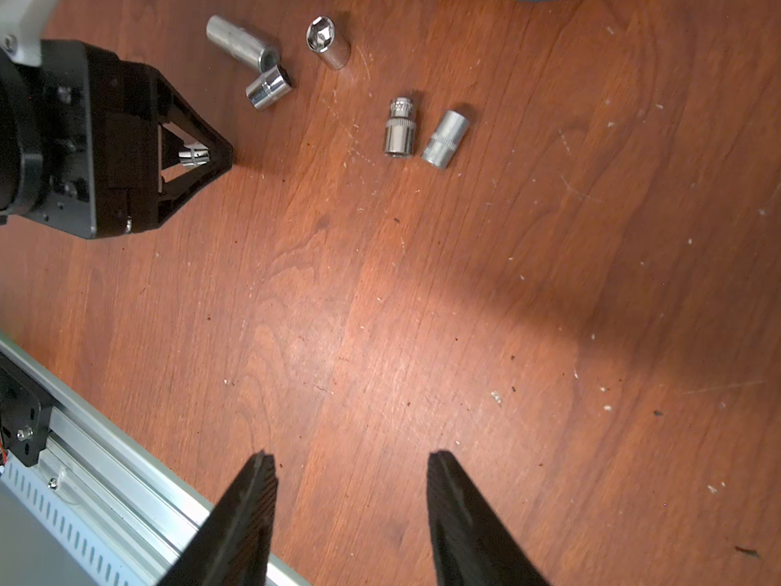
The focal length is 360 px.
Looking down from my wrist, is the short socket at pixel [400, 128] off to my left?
No

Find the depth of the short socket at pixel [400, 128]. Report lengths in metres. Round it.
Around 0.18m

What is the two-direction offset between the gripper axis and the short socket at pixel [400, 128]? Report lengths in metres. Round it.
Right 0.02m, up 0.07m

